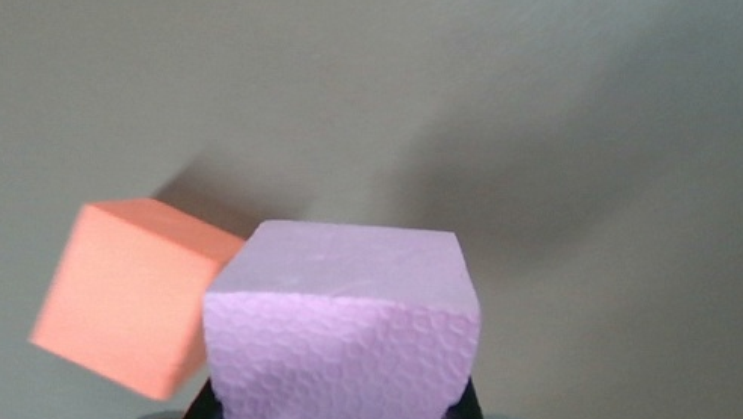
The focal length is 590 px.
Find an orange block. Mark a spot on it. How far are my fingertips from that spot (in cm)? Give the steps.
Where the fingertips would meet: at (342, 403), depth ≈ 16.4 cm
Orange block: at (141, 262), depth ≈ 23.3 cm
Forward = object depth - fingertip depth = 23.3 - 16.4 = 6.9 cm
Right of the fingertips ≈ -8.5 cm
Down from the fingertips ≈ -3.0 cm
Distance = sqrt(forward^2 + right^2 + down^2) = sqrt(6.9^2 + (-8.5)^2 + (-3.0)^2) = 11.4 cm
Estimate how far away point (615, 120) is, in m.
0.275
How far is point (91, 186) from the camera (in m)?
0.292
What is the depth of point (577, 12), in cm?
27.4
